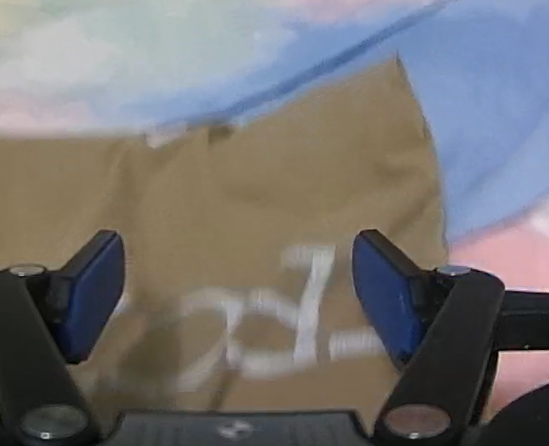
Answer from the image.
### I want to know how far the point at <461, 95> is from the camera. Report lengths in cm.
29.6 cm

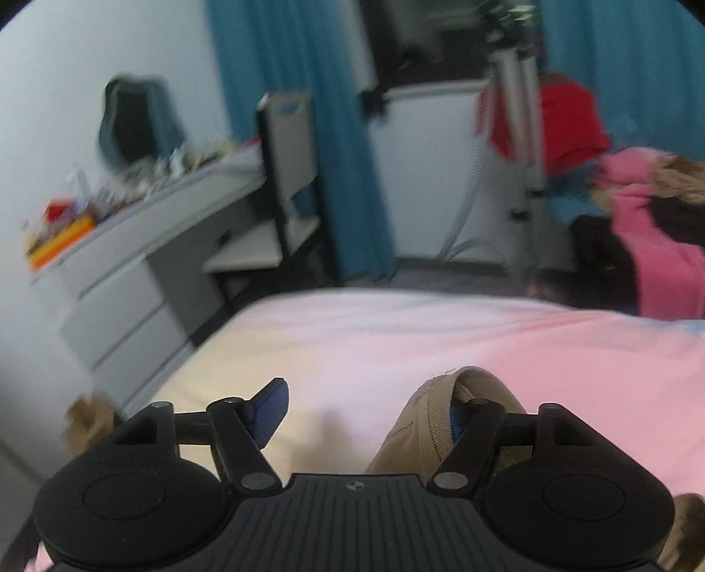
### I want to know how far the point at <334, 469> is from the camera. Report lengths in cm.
14.8 cm

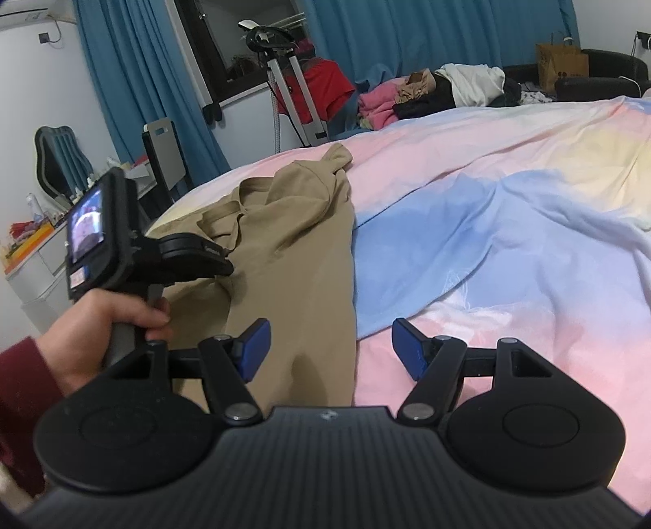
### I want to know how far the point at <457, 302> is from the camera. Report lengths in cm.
22.6 cm

